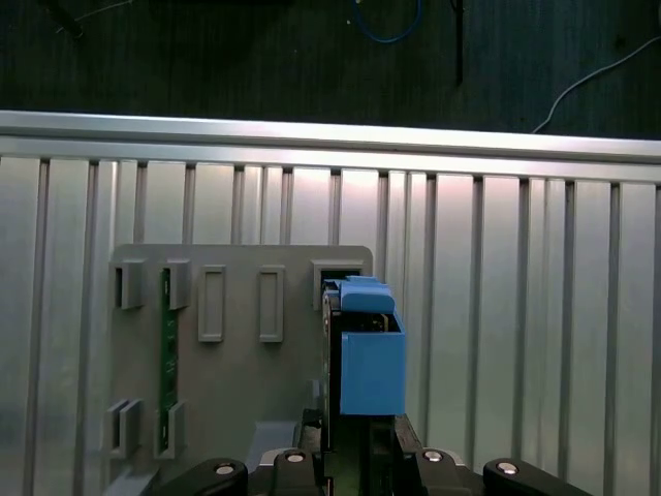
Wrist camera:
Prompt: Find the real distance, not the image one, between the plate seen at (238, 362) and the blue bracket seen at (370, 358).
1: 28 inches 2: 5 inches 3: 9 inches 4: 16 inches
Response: 3

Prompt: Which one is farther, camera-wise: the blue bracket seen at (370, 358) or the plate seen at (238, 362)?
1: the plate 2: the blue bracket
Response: 1

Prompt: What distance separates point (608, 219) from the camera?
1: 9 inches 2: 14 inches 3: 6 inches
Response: 2

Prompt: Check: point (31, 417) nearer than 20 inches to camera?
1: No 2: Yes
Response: 2

